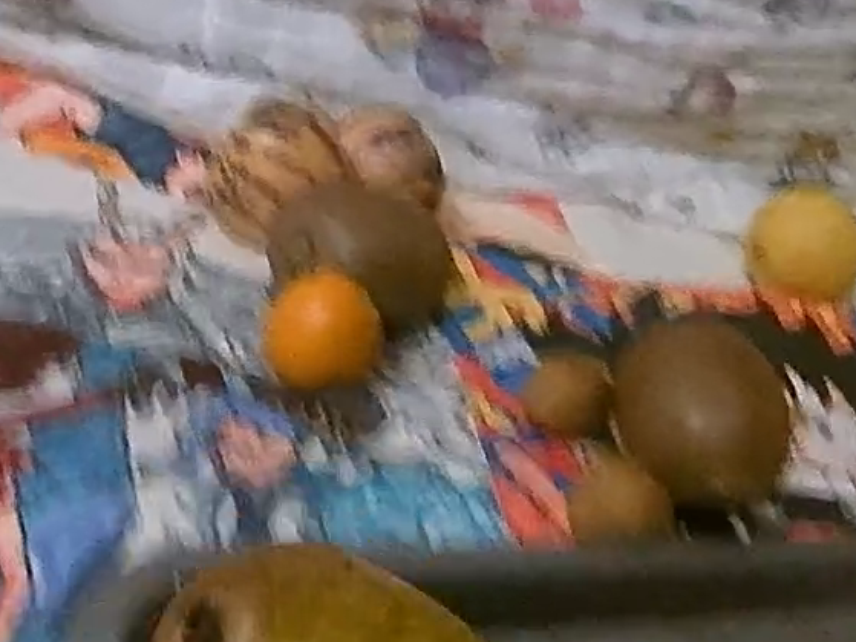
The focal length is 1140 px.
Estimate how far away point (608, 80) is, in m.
0.498
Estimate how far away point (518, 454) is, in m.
0.337
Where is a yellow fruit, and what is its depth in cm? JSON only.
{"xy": [806, 247], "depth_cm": 47.4}
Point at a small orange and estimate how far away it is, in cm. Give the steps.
Location: (322, 337)
Endpoints: (262, 345), (381, 315)
Apparent size = √((381 − 262)² + (345 − 315)²) = 123 px
Actual size ≈ 3.6 cm
Distance from the camera = focal length × actual size / apparent size = 1140 × 3.6 / 123 = 33.4 cm
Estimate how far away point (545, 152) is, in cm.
51.2
